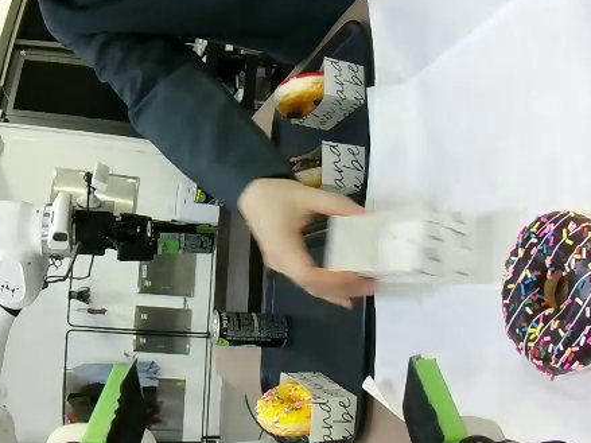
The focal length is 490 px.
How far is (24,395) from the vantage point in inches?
128.99

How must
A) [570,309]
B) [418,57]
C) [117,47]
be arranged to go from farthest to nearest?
1. [117,47]
2. [418,57]
3. [570,309]

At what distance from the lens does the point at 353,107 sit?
55.4 cm

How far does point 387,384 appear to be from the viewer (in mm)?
429

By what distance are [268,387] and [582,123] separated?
581 millimetres

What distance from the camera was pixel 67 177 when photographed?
12.246ft

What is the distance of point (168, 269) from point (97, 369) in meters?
0.965

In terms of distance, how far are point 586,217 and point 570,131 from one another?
0.066 meters

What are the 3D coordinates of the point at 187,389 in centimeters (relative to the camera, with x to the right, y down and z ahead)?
(-82.1, 130.7, 359.1)

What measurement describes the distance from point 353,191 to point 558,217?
29.7 cm

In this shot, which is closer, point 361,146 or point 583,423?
point 583,423

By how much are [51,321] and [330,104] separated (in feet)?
11.699

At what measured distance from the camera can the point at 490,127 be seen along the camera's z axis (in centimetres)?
34.1

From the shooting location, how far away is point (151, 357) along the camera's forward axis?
3.561 metres

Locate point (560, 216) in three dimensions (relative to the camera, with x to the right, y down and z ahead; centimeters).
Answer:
(15.0, -0.4, 25.1)

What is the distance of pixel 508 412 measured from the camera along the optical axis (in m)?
0.297

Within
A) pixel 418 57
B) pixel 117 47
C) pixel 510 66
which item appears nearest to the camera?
pixel 510 66

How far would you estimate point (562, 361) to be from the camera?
236 millimetres

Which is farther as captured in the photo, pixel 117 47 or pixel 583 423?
pixel 117 47

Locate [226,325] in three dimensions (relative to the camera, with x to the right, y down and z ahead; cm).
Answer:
(-9.4, 14.3, 66.4)

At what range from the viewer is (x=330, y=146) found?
0.535m

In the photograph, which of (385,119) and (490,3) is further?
(385,119)

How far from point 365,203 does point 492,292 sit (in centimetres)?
21.8
